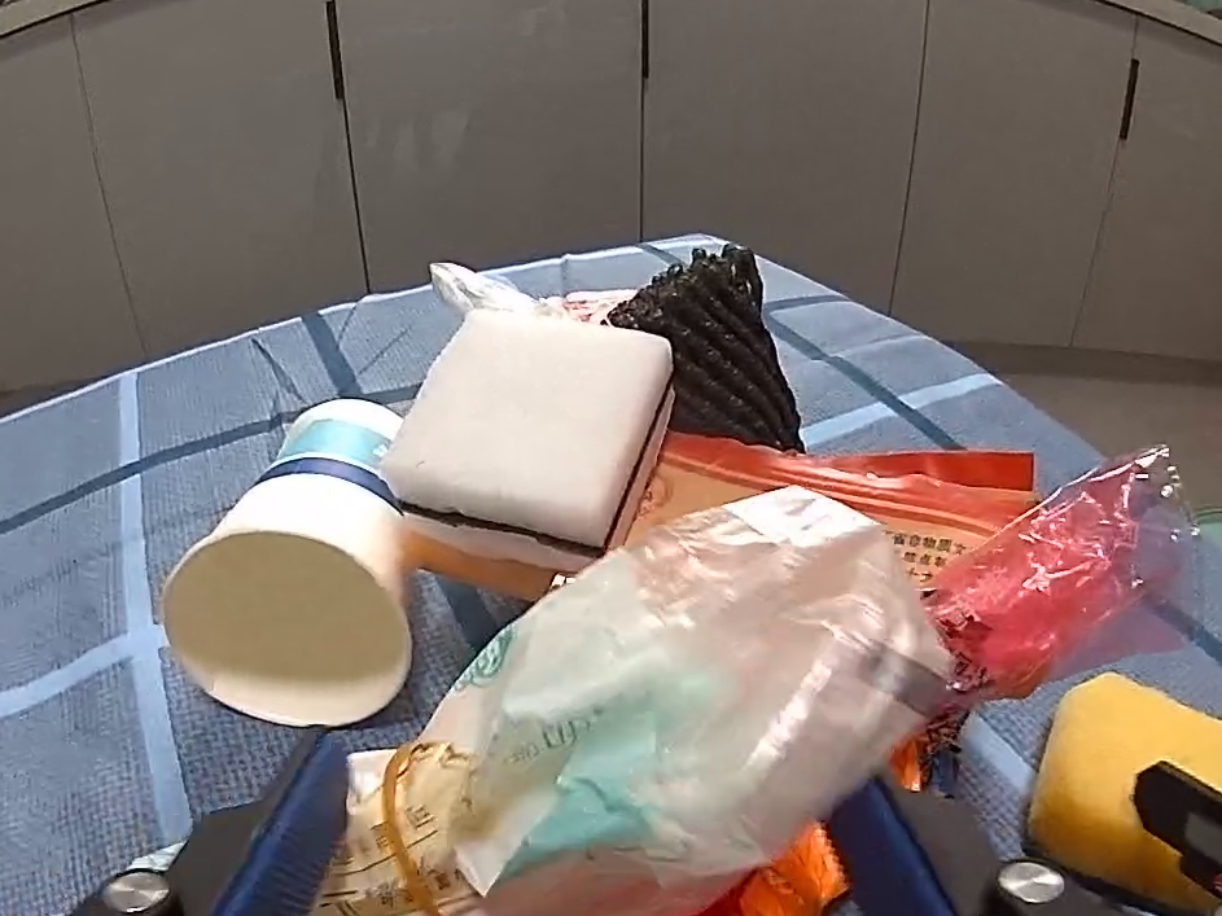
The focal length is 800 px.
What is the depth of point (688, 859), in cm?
8.4
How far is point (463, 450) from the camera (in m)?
0.173
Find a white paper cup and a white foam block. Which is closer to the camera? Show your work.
White paper cup: pixel (284, 618), depth ≈ 19.2 cm
White foam block: pixel (529, 443), depth ≈ 17.2 cm
Compare the depths: 17.2 < 19.2
Closer to the camera: white foam block
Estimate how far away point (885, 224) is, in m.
1.125
